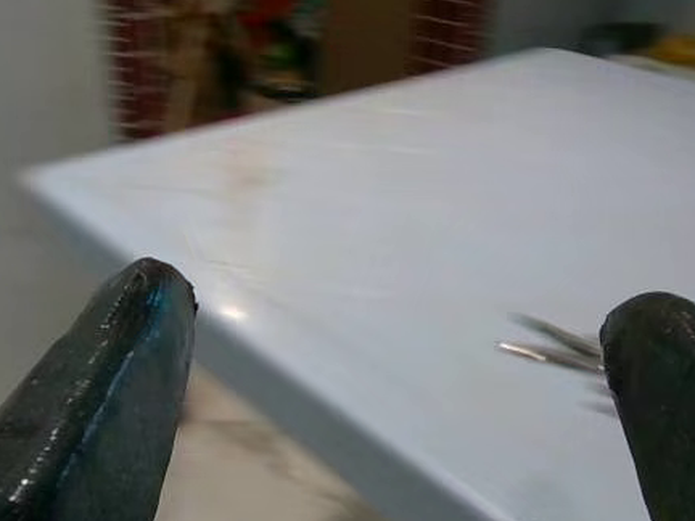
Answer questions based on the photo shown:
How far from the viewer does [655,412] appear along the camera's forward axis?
0.09m

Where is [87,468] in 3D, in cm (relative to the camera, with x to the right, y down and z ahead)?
(-2.5, 2.0, 6.2)

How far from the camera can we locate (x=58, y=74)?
2.886 ft

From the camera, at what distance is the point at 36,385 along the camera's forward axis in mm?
68

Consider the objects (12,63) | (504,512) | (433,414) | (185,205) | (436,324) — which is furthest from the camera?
(12,63)

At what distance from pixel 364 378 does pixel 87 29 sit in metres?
0.80

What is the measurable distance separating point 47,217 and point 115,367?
383 millimetres

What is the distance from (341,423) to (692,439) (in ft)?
0.61

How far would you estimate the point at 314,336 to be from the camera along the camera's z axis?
0.30 metres

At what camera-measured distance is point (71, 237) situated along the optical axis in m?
0.39

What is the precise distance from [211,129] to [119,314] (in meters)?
0.49

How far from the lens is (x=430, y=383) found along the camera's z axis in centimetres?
27.6

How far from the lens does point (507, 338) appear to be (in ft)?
1.01

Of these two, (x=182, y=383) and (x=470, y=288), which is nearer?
(x=182, y=383)

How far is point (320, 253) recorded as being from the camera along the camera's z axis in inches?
14.43

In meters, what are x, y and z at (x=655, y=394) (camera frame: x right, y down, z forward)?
(0.041, 0.018, 0.087)

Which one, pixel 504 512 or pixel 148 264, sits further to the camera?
pixel 504 512

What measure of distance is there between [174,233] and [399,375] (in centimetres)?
16.9

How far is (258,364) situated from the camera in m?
0.28

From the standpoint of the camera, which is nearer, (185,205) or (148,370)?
(148,370)

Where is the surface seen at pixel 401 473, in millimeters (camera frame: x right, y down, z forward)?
(19, 77, 234)

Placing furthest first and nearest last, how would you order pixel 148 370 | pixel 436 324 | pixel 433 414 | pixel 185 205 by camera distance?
pixel 185 205 → pixel 436 324 → pixel 433 414 → pixel 148 370

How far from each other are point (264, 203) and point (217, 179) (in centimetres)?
5.0
